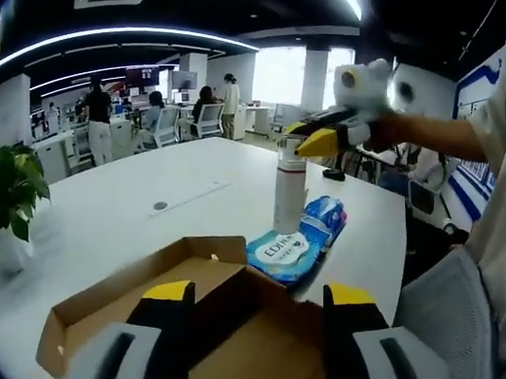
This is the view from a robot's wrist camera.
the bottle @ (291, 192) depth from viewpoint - 0.22 meters
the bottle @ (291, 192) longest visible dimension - 0.12 meters
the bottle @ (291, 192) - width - 0.03 meters
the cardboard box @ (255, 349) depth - 0.21 meters
